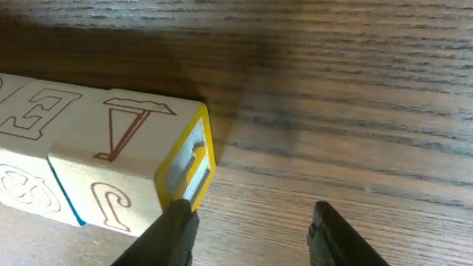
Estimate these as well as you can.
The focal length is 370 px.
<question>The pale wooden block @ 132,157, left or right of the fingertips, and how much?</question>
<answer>2.9 cm left</answer>
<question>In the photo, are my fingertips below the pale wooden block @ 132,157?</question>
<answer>yes</answer>
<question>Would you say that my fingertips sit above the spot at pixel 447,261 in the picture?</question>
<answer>yes</answer>
